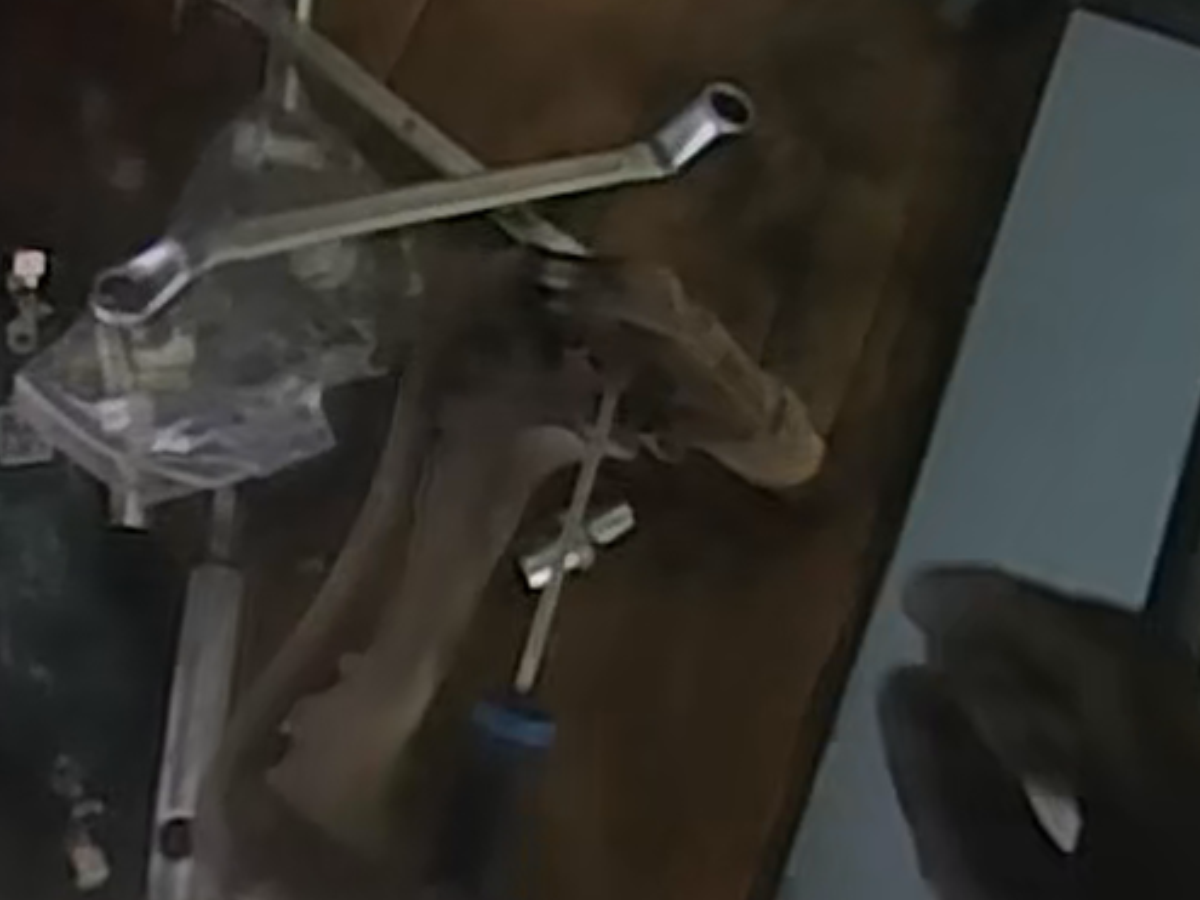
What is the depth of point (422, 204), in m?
0.565
